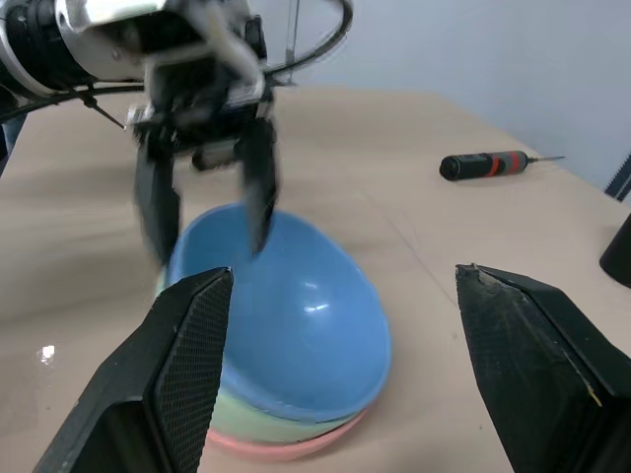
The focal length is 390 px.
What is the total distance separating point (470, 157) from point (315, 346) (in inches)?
16.27

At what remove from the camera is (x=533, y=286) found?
0.248ft

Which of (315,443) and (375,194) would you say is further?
(375,194)

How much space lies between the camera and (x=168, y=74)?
190 mm

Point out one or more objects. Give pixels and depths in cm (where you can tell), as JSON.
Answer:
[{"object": "pink bowl", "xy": [287, 449], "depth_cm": 19.7}, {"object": "blue bowl", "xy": [287, 324]}, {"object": "green bowl", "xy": [260, 417], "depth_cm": 16.7}]

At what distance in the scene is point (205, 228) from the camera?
0.197 m

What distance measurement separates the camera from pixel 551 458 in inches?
2.50

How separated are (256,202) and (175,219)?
4.4 centimetres

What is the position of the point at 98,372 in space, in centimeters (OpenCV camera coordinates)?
(-3.4, 2.2, 6.2)

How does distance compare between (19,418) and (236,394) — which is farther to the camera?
(19,418)

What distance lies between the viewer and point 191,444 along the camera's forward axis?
0.232 ft

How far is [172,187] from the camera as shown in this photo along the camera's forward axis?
0.669 feet

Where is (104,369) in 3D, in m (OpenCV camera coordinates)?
(-0.034, 0.022, 0.063)

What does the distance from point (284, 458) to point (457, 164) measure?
0.446 m

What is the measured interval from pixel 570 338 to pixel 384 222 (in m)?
0.383

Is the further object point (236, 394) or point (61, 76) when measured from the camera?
point (61, 76)

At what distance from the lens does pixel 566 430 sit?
61 millimetres

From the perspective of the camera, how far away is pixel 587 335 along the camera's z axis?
0.064 m
